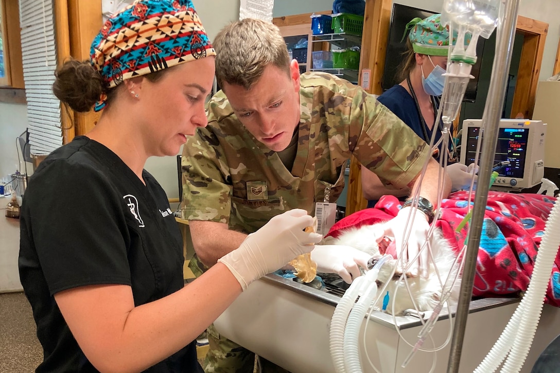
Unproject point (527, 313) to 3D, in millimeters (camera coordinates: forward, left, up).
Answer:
(583, -350, -179)

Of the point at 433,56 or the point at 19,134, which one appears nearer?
the point at 433,56

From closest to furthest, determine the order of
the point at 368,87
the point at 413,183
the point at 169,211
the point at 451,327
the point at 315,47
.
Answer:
the point at 451,327 < the point at 169,211 < the point at 413,183 < the point at 368,87 < the point at 315,47

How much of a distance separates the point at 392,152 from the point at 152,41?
2.73 ft

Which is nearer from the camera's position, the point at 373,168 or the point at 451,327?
the point at 451,327

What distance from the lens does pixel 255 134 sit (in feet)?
3.90

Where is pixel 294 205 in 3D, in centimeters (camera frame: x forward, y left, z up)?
(139, -5, -6)

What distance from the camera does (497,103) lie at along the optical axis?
18.4 inches

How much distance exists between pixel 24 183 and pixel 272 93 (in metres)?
2.69

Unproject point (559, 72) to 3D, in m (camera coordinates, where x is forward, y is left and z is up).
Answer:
(4.21, -2.84, 1.16)

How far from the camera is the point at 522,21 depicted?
3.73 metres

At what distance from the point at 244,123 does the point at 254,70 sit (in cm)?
19

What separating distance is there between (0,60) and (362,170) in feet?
8.98

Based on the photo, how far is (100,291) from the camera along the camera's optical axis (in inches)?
25.0

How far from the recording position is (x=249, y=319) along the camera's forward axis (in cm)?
95

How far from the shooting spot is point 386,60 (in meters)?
2.84

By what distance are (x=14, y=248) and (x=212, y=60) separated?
2847mm

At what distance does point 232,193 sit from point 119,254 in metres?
0.67

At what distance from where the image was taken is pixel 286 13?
4477mm

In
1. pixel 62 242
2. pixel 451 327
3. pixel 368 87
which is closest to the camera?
pixel 62 242

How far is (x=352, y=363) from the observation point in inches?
27.9

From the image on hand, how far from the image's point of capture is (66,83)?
0.82 meters

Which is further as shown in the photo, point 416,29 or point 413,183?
point 416,29
